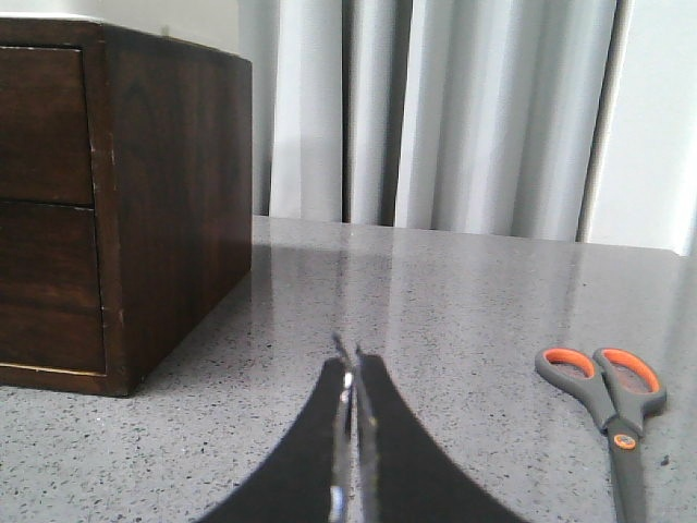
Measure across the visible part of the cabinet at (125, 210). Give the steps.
True size ≈ 20.4 cm
Edge pixels: (125, 28), (125, 396)
Size in the image = 396 − 28 = 368 px
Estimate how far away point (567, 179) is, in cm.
72.4
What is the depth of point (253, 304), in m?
0.465
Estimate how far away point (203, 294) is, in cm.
42.1
